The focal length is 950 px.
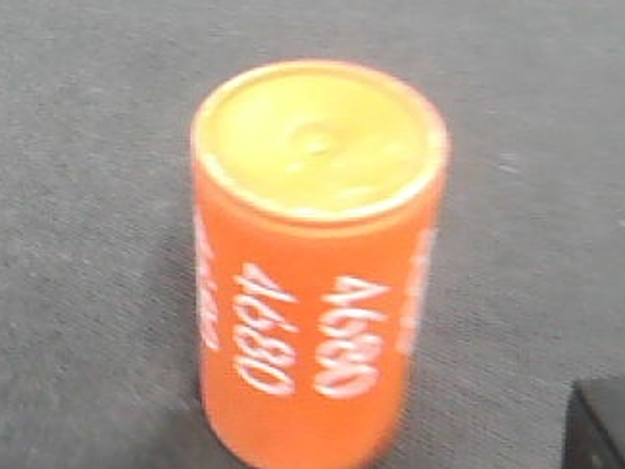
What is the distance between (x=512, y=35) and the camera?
32.4cm

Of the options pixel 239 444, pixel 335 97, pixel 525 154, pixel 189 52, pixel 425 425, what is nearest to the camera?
pixel 335 97

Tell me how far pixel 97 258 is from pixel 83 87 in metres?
0.072

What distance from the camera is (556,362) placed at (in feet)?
0.753

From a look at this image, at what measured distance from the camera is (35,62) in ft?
0.958

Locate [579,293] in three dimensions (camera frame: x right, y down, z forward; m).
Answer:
(0.066, 0.014, 0.245)

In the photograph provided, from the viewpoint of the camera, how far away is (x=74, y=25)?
30.7 cm

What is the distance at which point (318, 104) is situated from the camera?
0.160 metres

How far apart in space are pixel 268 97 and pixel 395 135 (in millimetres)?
23

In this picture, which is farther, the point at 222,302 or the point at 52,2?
the point at 52,2

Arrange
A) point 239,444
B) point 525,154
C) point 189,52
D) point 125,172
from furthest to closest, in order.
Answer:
point 189,52 > point 525,154 > point 125,172 > point 239,444

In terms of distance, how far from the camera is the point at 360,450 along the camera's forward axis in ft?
0.634

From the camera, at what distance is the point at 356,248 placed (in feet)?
0.478

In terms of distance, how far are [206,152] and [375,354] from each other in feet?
0.156

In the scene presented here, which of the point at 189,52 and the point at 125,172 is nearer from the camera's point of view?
the point at 125,172

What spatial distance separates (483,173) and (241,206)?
14.3cm

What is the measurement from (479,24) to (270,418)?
19.2 cm

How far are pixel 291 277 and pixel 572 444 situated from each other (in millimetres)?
51

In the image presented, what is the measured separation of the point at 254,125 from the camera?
156mm

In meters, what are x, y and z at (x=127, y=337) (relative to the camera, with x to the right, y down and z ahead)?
(-0.043, 0.024, 0.220)

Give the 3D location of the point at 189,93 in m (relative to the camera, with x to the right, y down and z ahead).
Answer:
(-0.037, -0.043, 0.287)

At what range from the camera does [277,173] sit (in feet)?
0.485

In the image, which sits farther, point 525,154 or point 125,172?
point 525,154
